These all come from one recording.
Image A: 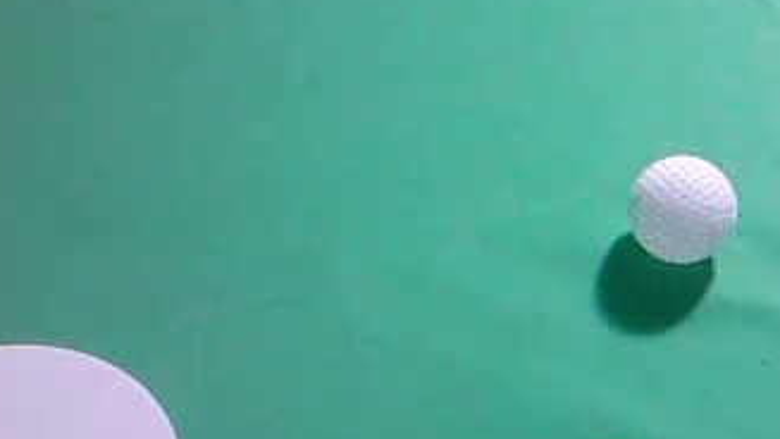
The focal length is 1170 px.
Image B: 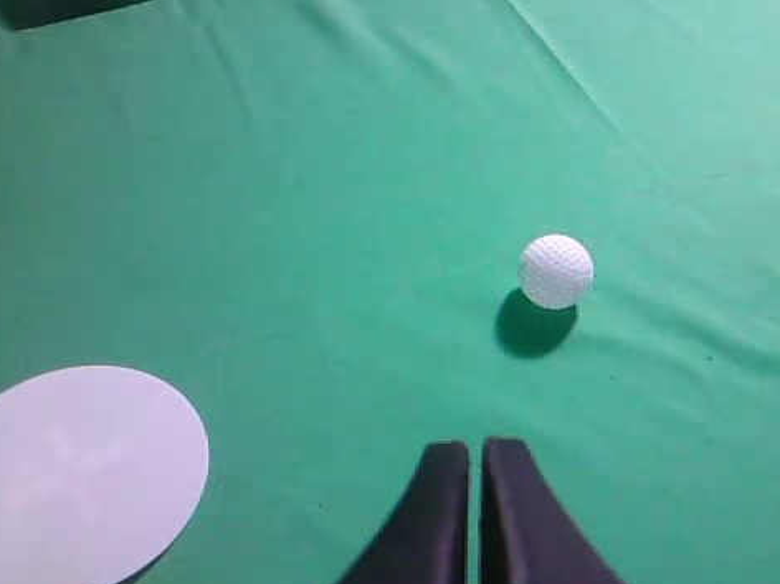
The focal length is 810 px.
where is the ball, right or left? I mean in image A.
Right.
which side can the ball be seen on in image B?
Right.
